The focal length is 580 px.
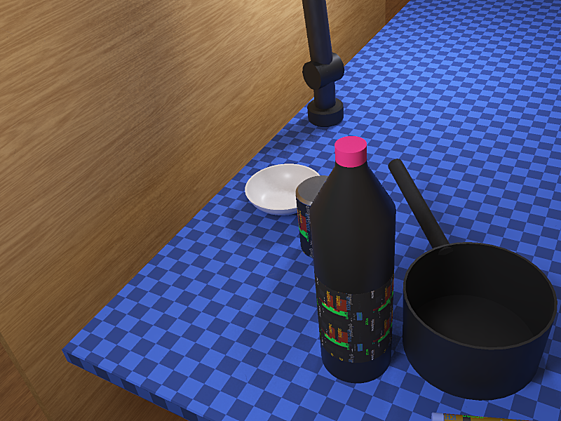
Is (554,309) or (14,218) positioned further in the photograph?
(14,218)

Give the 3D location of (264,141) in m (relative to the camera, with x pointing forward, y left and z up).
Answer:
(1.397, 0.040, 0.166)

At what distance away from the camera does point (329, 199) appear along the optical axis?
1.849ft

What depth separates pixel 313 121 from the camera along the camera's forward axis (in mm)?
1186

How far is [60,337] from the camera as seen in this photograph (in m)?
0.95

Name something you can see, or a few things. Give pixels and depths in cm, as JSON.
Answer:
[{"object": "bowl", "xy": [277, 188], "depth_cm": 102.4}, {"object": "bottle", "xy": [354, 266], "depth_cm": 58.2}, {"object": "pot", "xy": [472, 311], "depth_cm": 76.7}]

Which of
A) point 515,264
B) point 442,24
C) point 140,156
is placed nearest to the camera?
point 515,264

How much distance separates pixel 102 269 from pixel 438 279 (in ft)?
1.86

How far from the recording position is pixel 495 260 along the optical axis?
739 millimetres

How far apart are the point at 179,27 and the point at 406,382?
0.71 metres

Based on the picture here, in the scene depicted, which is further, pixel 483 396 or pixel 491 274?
pixel 491 274

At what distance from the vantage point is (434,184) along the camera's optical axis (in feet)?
3.27

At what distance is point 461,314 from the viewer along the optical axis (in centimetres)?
76.4

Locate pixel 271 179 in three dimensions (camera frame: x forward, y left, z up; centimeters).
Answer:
(102.8, 1.6, 5.5)

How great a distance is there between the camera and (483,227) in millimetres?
900

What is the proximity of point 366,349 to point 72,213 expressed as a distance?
1.695 ft

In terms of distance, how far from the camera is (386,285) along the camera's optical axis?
2.029 ft

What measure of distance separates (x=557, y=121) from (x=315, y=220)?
0.76m
